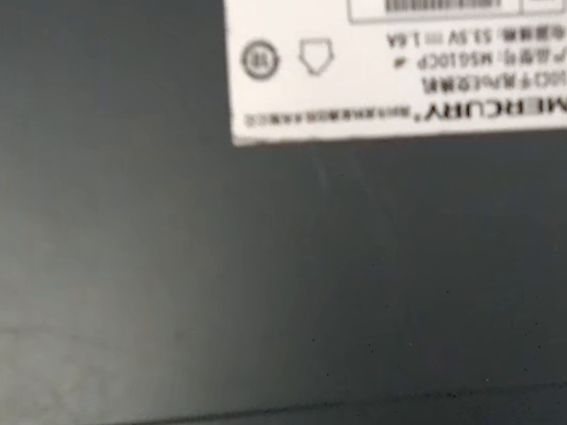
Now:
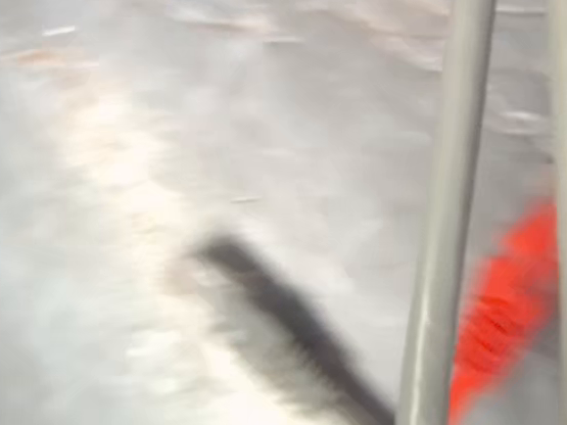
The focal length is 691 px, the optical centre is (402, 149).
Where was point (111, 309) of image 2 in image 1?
out of view
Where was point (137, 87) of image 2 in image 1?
out of view
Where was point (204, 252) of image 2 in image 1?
out of view
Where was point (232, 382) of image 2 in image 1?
out of view
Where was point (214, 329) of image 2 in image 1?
out of view
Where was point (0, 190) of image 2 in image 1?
out of view
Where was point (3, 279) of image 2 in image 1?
out of view
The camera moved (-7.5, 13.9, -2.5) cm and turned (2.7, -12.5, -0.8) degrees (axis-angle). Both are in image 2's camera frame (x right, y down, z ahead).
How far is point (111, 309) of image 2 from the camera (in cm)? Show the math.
In image 1: out of view, so can't triangulate
Depth by eye ≈ 16.0 cm
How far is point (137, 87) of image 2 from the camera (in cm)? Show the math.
In image 1: out of view, so can't triangulate
Depth by eye ≈ 15.9 cm
